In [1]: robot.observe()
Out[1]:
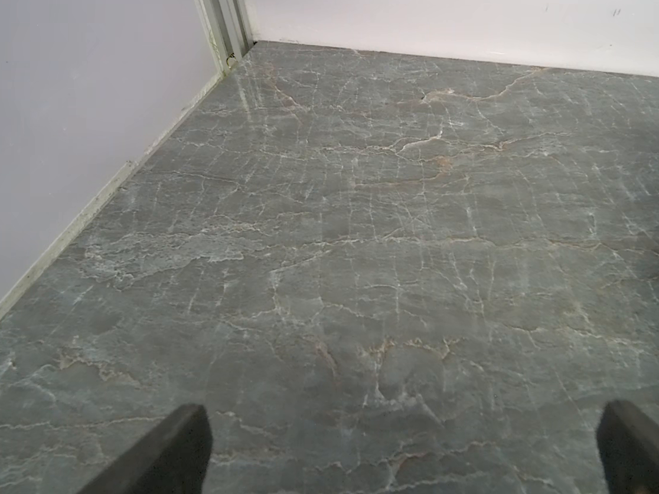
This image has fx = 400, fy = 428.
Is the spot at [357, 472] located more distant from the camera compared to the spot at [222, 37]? No
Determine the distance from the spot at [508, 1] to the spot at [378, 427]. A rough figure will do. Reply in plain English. roughly 37 centimeters
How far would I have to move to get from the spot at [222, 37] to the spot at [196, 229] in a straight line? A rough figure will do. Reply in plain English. Straight line: 26 centimeters.
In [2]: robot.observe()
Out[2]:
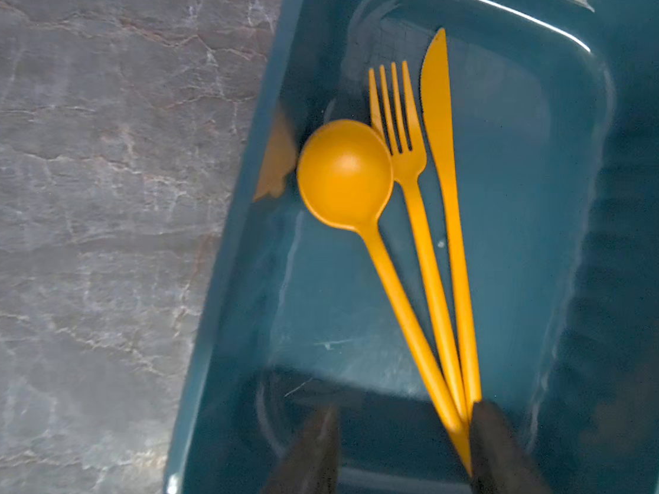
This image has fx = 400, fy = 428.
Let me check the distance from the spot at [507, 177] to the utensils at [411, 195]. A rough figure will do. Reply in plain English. The distance is about 5 centimeters.
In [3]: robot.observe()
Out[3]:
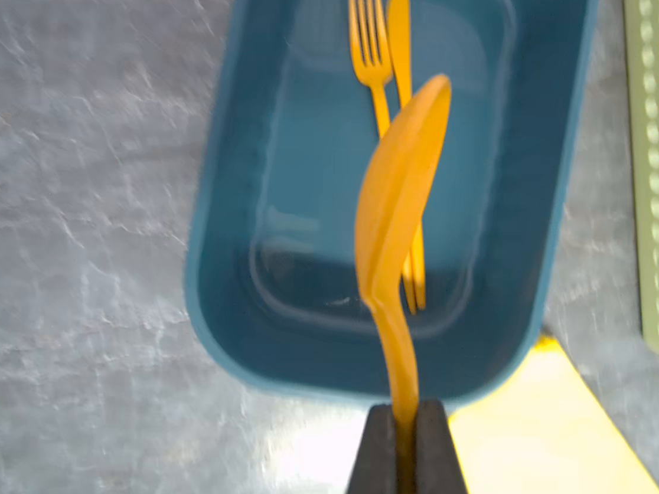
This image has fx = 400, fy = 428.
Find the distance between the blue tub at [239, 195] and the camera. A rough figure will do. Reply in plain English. Roughly 22 centimeters.
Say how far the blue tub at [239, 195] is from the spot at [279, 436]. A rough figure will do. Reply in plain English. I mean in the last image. Around 14 centimeters.
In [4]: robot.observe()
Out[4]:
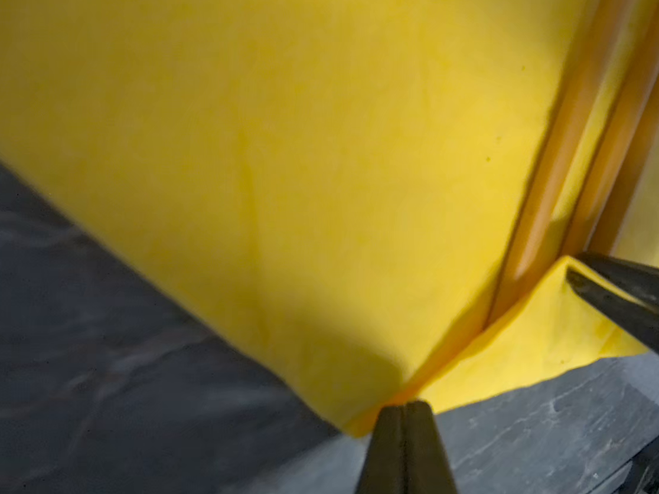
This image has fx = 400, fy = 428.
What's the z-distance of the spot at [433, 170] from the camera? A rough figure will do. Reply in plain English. It's 8 centimeters away.
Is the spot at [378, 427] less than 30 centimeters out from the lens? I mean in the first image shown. Yes
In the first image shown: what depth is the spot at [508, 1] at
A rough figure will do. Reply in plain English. The depth is 34 centimeters.
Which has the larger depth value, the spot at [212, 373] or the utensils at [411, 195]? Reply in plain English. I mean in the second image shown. The utensils at [411, 195] lie farther out.
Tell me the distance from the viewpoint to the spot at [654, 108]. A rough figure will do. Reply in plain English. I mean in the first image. Depth: 29 centimeters.
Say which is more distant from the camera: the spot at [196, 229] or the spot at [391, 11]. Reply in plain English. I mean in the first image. The spot at [391, 11] is farther.
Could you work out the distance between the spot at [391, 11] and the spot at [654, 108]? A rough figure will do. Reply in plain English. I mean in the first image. Looks like 26 centimeters.
